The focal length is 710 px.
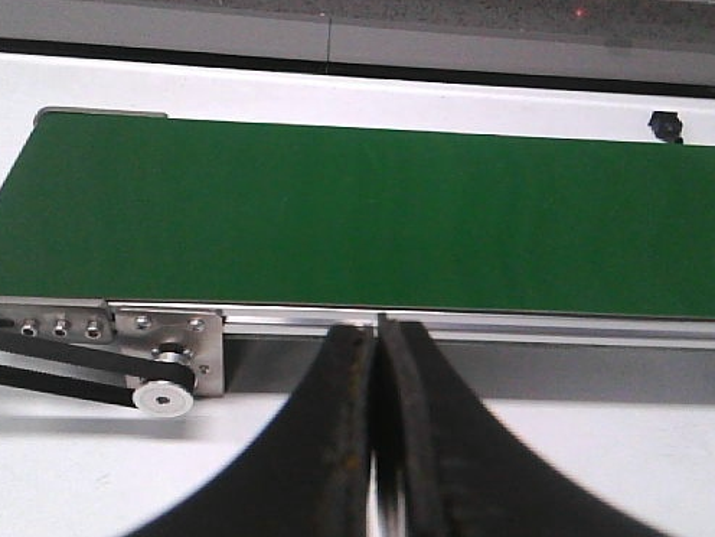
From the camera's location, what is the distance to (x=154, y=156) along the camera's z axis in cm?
41.5

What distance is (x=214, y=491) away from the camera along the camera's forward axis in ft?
0.230

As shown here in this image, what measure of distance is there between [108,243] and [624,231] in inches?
11.04

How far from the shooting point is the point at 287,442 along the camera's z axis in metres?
0.081

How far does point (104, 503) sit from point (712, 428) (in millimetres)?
319

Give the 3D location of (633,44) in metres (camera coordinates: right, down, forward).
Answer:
(0.242, -0.196, 0.603)

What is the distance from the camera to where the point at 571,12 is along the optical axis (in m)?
0.578

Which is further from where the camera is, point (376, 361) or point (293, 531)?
point (376, 361)

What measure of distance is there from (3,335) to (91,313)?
0.037m

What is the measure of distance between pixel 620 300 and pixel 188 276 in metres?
0.219

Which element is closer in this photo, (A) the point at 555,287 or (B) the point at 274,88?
(A) the point at 555,287

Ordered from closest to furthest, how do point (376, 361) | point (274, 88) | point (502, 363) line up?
point (376, 361) → point (502, 363) → point (274, 88)

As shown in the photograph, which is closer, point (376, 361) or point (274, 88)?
point (376, 361)

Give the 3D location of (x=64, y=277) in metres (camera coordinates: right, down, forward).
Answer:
(-0.141, 0.004, 0.346)

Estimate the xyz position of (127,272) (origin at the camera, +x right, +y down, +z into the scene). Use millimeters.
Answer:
(-113, 1, 352)

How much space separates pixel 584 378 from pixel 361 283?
15.2 cm

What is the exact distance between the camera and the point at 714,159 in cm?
45.3

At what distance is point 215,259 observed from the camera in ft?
1.190

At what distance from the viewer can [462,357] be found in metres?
0.419

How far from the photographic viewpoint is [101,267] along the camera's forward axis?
0.353 meters

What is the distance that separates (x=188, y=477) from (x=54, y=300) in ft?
0.349

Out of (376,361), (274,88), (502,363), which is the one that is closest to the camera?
(376,361)

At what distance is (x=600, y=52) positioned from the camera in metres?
0.613
